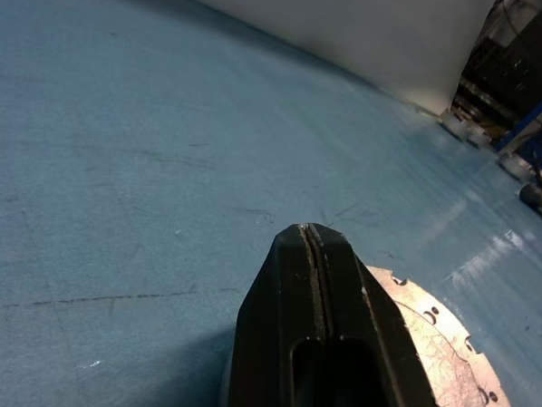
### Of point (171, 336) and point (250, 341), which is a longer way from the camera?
Point (171, 336)

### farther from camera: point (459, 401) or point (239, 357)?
Point (459, 401)

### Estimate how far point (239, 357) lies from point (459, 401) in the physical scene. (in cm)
6.3 centimetres

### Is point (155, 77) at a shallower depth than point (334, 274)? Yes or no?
No

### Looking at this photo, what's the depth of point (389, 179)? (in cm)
40.9 centimetres

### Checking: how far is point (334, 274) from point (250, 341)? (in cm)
2.1 centimetres

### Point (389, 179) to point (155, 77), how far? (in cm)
26.9 centimetres

